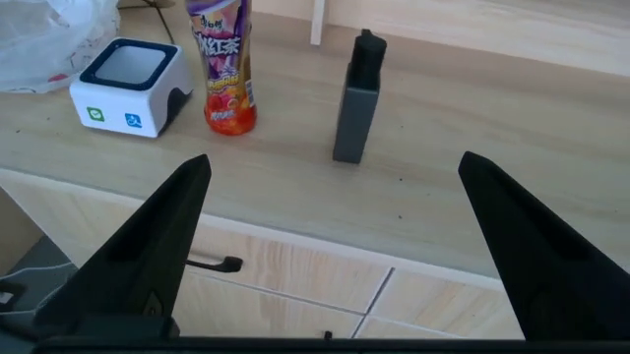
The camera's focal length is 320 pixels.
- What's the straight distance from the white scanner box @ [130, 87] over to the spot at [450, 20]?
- 50.2 cm
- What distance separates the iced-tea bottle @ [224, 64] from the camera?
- 33.1 cm
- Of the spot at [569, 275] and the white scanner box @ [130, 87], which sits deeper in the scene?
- the white scanner box @ [130, 87]
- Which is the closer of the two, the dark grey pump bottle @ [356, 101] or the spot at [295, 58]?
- the dark grey pump bottle @ [356, 101]
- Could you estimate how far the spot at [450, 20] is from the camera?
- 54.4 cm
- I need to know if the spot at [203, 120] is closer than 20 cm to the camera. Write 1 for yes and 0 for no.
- 0
